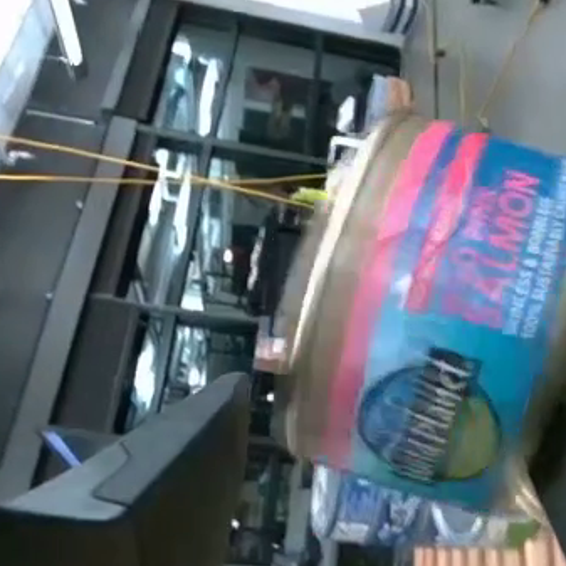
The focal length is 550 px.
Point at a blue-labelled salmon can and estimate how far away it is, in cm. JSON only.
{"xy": [459, 235], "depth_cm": 9.0}
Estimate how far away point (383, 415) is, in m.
0.093
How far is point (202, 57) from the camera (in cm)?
429.3
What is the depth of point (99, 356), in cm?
334.6
